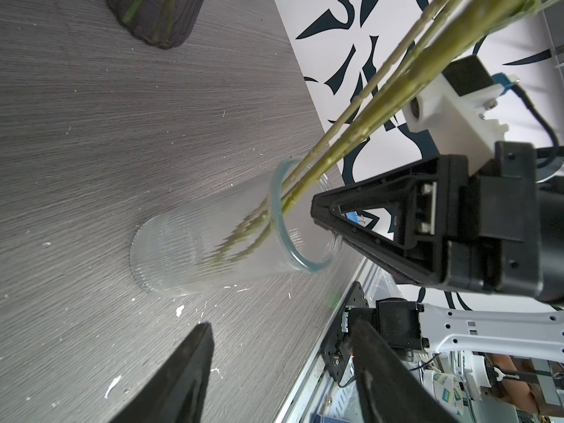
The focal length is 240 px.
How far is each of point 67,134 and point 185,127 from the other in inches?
5.02

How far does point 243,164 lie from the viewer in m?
0.384

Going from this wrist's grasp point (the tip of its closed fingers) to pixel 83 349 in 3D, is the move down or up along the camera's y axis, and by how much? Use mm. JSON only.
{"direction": "down", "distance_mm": 60}

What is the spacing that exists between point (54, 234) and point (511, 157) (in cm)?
32.6

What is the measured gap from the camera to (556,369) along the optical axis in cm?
59.6

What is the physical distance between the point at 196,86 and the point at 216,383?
1.211 feet

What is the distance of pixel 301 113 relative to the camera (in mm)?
559

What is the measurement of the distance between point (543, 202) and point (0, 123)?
0.377m

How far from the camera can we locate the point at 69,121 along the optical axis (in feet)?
0.735

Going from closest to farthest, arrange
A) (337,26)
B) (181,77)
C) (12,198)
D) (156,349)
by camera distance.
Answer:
(12,198), (156,349), (181,77), (337,26)

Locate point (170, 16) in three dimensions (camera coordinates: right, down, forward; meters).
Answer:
(-0.136, -0.221, 0.276)

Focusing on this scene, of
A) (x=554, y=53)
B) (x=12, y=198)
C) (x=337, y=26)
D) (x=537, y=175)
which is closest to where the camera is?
(x=537, y=175)

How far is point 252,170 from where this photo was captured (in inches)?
15.71

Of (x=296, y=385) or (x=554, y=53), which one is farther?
(x=554, y=53)

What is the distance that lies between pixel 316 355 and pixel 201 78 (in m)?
0.463

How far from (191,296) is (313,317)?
0.239 m

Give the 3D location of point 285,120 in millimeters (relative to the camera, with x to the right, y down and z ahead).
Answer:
(8, -185, 505)

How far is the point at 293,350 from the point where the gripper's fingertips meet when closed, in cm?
32.3

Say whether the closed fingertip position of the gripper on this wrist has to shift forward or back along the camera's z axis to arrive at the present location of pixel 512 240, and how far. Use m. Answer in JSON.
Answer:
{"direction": "forward", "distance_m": 0.019}

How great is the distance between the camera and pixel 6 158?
189 millimetres

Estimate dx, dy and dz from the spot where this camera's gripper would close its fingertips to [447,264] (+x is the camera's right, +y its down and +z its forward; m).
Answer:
(0.089, -0.021, 0.031)

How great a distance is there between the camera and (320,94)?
2.204ft

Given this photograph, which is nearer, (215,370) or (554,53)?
(215,370)

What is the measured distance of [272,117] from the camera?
1.550 ft

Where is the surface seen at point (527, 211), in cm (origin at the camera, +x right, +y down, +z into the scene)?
(11.9, 0.0, 11.6)

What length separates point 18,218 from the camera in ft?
0.614

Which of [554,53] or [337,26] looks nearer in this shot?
[554,53]
